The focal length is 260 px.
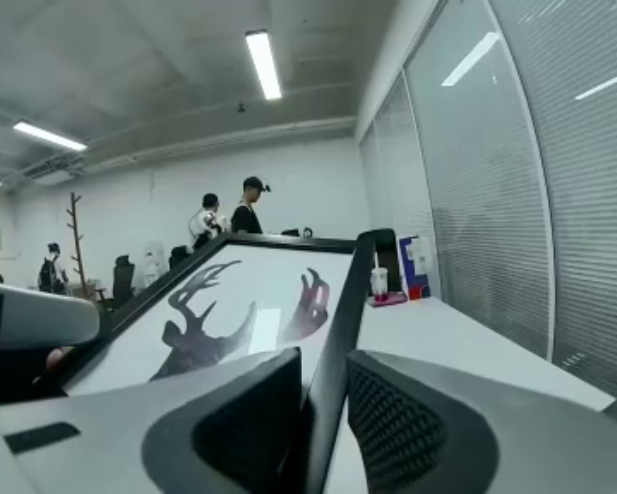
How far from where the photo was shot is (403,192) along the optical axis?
242.9 centimetres

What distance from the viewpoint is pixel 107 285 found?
437.2cm

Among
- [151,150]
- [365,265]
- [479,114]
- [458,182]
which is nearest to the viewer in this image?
[365,265]

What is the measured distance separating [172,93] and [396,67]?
365.0 cm

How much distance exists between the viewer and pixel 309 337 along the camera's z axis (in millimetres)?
133

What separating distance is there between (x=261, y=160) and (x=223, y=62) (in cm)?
169.2

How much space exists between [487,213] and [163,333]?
58.35 inches

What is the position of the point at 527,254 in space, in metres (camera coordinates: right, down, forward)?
(0.967, 0.050, 0.931)

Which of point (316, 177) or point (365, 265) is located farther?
point (316, 177)

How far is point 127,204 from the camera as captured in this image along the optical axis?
14.505 ft

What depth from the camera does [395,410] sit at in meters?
0.073

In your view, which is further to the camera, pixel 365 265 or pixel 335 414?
pixel 365 265

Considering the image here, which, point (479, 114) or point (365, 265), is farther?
point (479, 114)

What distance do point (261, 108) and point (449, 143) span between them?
345.8 cm

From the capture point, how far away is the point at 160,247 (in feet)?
14.290

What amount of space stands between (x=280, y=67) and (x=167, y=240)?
350.0cm

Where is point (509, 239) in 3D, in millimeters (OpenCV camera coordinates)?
(961, -23, 1036)

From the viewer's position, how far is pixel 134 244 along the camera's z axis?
4402 mm

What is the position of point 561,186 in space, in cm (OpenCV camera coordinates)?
(91.1, -20.5, 67.6)

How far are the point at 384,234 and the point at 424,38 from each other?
4.837ft

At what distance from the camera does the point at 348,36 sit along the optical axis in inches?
112.26

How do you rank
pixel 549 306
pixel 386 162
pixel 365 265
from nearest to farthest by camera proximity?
1. pixel 365 265
2. pixel 549 306
3. pixel 386 162

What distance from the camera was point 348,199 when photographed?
423.6cm
